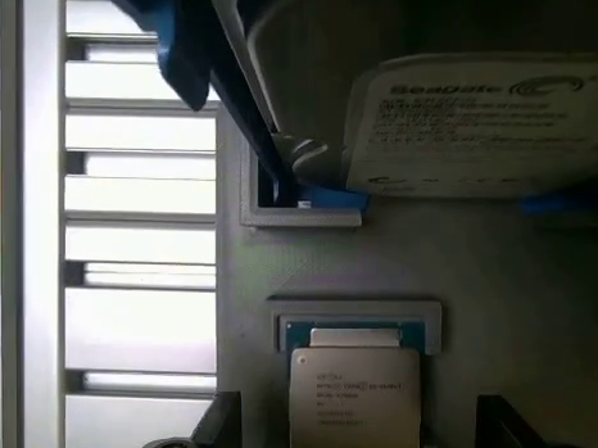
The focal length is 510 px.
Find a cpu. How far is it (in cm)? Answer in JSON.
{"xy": [356, 397], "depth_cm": 16.2}
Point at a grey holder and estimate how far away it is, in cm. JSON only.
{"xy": [431, 326], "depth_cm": 16.4}
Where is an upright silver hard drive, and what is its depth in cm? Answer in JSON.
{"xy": [534, 126], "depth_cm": 7.6}
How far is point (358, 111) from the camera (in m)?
0.07
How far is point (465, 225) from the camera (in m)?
0.17
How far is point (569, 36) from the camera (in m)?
0.05
